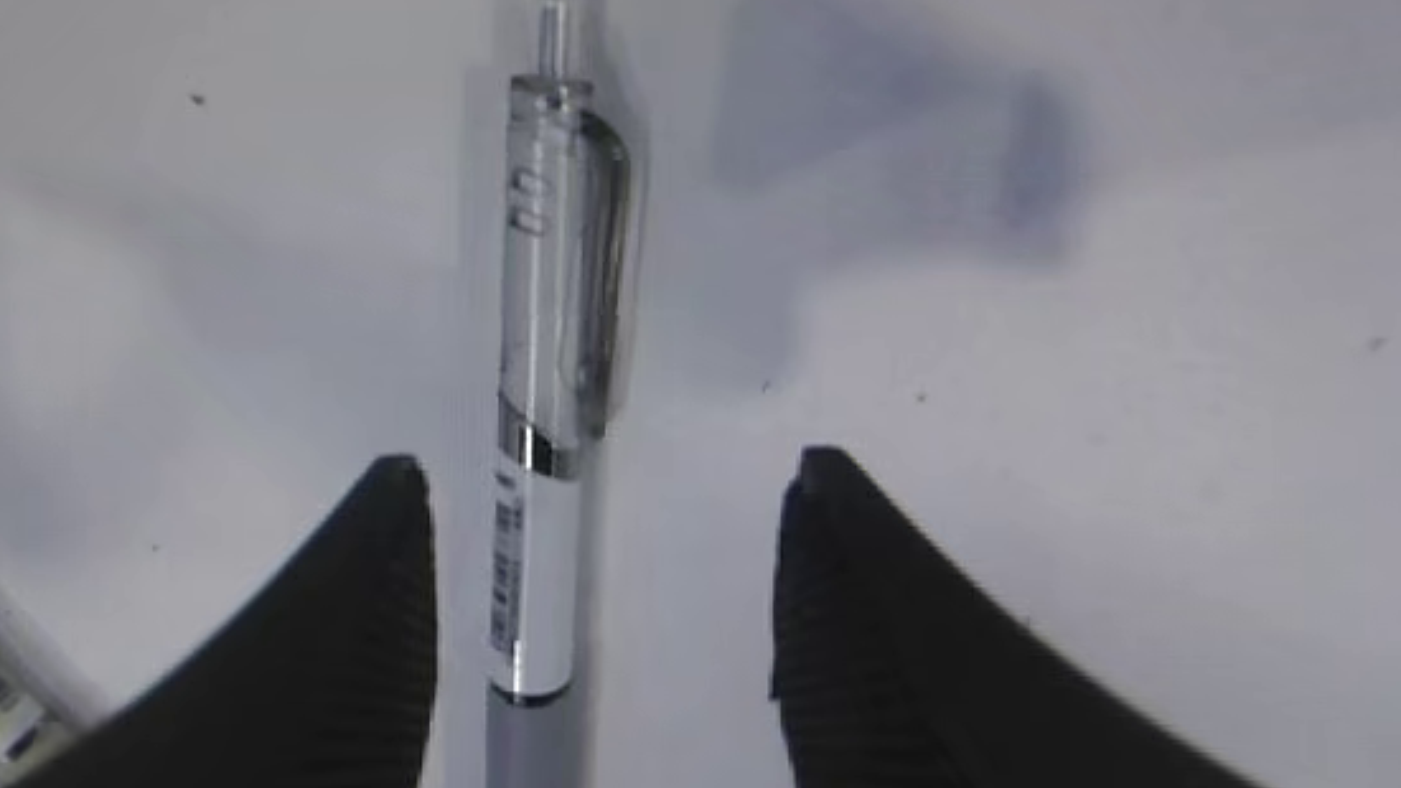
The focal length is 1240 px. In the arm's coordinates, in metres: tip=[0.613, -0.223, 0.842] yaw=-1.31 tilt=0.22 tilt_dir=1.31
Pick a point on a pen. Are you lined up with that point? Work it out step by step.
Pen: at (565, 153)
Spot straight below the gripper: (656, 301)
Offset right in the image: about -0.012 m
Offset up in the image: about 0.021 m
Image right, in the arm's axes = (cos(yaw), sin(yaw)) = (cos(-1.31), sin(-1.31)) = (0.258, -0.966)
Image up, in the arm's axes = (-sin(yaw), cos(yaw)) = (0.966, 0.258)
Move = offset right * image right + offset up * image up = -0.012 * (0.258, -0.966) + 0.021 * (0.966, 0.258) = (0.017, 0.017) m
New position = tip + move = (0.613, -0.223) + (0.017, 0.017) = (0.630, -0.206) m
Length of the move = sqrt(0.017^2 + 0.017^2) = 0.024 m
Lined up (within 0.02 m)? 0.024 >= 0.02, so no
